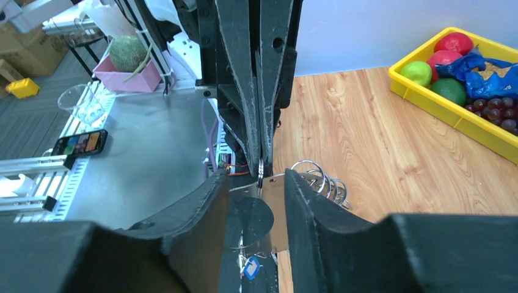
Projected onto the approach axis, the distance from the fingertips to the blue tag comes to 1.9 inches.
